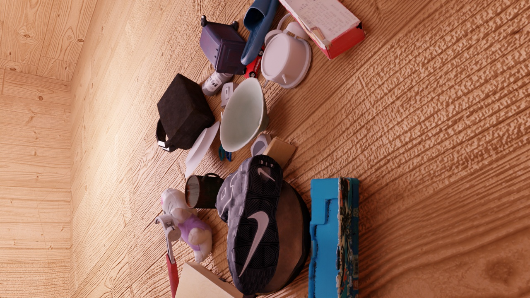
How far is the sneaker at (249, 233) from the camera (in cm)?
73.0
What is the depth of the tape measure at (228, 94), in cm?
98.4
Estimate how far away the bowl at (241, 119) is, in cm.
83.9
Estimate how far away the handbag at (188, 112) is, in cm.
111.4
